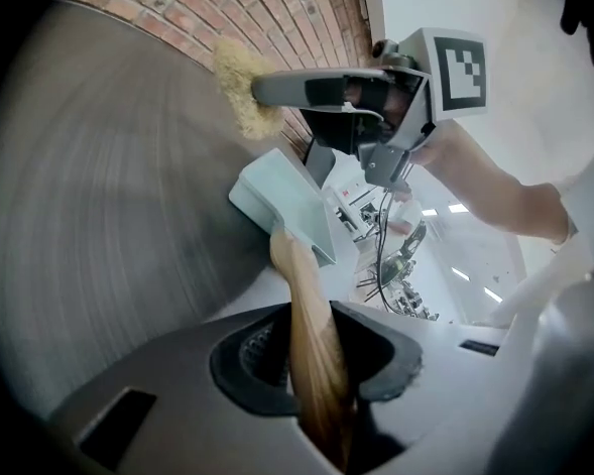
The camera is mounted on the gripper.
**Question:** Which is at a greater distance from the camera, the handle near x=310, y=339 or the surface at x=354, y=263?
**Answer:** The surface at x=354, y=263

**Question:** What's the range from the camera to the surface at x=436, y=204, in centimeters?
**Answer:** 282.8 cm

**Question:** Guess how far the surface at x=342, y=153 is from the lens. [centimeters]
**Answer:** 117.4 cm

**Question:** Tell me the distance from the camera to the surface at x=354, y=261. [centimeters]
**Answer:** 49.2 cm

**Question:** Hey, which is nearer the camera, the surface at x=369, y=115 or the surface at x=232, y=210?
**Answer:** The surface at x=369, y=115

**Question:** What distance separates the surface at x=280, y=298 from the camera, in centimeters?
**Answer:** 13.9 cm

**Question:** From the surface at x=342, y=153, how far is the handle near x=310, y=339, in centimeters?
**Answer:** 140.1 cm

